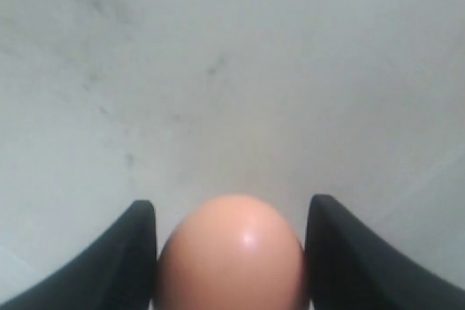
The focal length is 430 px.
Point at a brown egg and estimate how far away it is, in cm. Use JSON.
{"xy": [232, 303], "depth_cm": 9.9}
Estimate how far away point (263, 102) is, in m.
0.135
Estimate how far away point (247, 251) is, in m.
0.106
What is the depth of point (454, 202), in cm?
14.0
